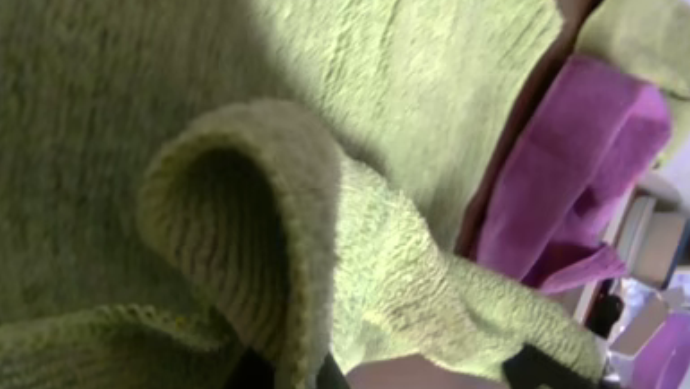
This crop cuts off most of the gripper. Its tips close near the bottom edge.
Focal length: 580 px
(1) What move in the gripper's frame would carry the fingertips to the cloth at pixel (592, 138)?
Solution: 193 millimeters right, 69 millimeters down, 259 millimeters forward
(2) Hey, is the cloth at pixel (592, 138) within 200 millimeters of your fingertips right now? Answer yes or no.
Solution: No
